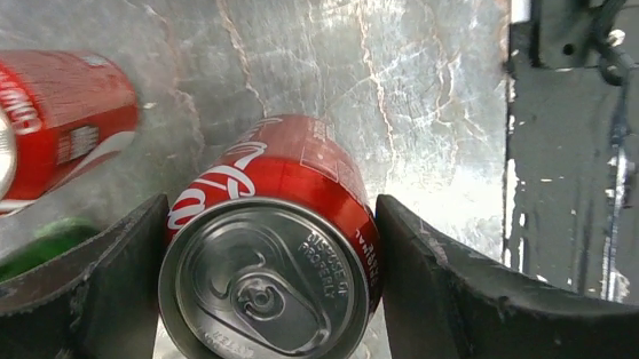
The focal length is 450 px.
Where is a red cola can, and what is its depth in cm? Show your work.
Position in the image: (270, 290)
Edges: (197, 177), (354, 347)
Size in pixels = √((354 − 197)² + (347 − 177)²) = 231 px
Real size ≈ 5.9 cm
Depth = focal length × real size ÷ size in pixels = 450 × 5.9 ÷ 231 = 11.5 cm
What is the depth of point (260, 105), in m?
0.257
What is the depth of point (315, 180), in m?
0.116
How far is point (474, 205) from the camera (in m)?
0.262
